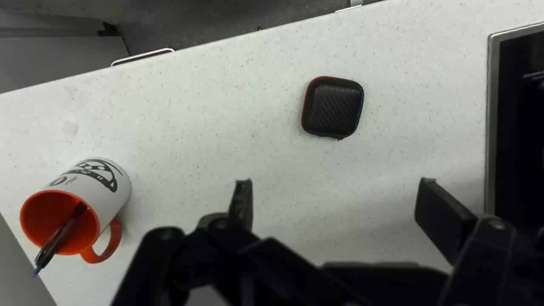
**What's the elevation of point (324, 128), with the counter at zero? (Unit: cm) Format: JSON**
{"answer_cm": 2}

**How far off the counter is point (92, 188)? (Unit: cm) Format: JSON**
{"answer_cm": 7}

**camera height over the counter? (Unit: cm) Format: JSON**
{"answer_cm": 40}

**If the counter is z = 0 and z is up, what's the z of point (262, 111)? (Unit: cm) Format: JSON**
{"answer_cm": 0}

